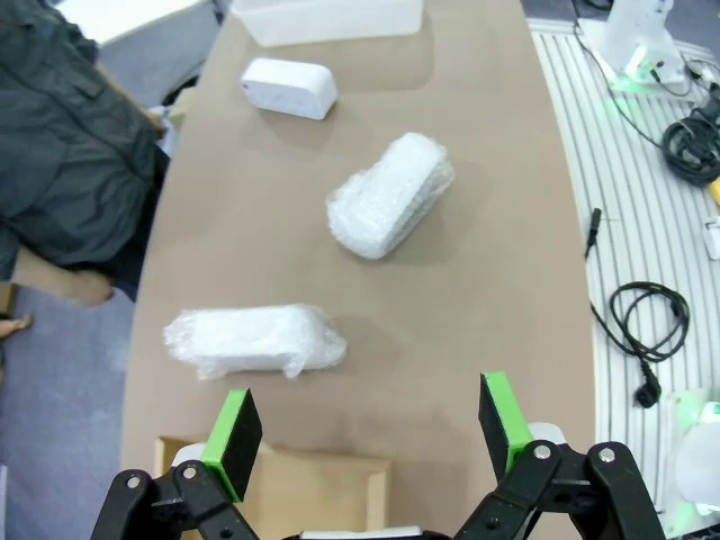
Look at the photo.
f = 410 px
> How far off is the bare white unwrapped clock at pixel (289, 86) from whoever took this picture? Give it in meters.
0.514 m.
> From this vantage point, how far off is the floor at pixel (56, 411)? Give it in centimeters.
150.4 cm.
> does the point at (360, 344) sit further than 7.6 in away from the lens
Yes.
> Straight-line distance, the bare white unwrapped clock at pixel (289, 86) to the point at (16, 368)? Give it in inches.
88.3 in.
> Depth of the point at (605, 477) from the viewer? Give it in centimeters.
7.7 cm.
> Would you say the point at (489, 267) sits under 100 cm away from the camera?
Yes.
